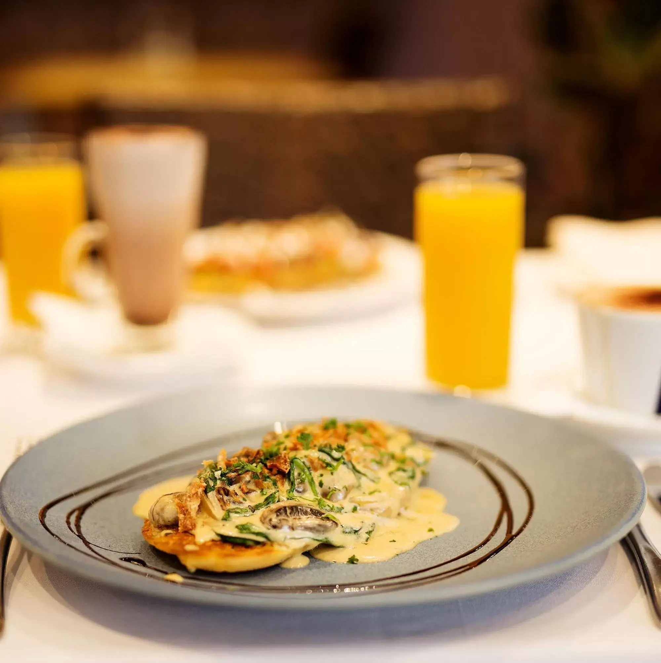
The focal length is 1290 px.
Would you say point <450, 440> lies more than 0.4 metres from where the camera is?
Yes
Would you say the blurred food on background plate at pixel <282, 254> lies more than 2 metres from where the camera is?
No
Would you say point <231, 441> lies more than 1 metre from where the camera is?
No
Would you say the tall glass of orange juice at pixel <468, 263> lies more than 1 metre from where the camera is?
No
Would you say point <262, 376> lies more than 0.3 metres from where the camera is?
Yes
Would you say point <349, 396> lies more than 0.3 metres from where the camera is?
Yes
